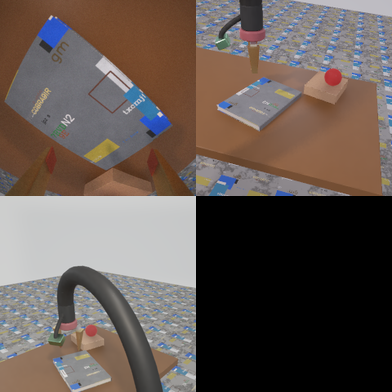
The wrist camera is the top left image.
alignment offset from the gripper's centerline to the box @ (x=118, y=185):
30 mm to the right and 179 mm down
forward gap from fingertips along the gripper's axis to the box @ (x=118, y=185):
80 mm
